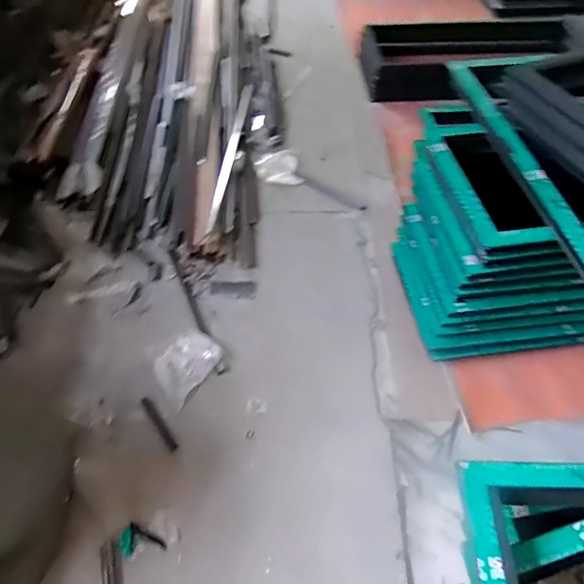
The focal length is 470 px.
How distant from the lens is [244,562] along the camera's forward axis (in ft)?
4.229

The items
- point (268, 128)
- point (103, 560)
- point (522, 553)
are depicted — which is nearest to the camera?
point (522, 553)

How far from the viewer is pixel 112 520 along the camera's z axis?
130.7 cm

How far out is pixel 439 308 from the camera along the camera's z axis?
56.99 inches

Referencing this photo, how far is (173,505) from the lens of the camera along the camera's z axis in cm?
135.8

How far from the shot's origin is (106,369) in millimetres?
1586

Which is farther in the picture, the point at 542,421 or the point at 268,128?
the point at 268,128

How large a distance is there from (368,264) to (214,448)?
0.952 m

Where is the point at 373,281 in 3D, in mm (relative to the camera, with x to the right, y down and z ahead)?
(330, -43, 1889)

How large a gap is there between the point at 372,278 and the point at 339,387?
19.97 inches

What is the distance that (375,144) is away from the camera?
245.0cm

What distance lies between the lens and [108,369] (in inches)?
62.58

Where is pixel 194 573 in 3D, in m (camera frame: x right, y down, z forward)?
(-0.261, 0.758, 1.262)

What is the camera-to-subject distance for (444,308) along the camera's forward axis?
4.685 ft

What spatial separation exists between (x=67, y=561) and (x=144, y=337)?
72.1 centimetres

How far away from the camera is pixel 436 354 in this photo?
1.558 meters

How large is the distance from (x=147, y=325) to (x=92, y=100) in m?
1.558

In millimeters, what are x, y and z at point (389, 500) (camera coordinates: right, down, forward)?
(289, 621, 1394)

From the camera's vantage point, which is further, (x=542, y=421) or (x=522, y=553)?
(x=542, y=421)

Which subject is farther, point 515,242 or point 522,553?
point 515,242

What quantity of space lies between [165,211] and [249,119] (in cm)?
76.9

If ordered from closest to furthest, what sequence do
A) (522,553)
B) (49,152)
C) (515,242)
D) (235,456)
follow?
(522,553) → (515,242) → (235,456) → (49,152)

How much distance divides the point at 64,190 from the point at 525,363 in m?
2.019
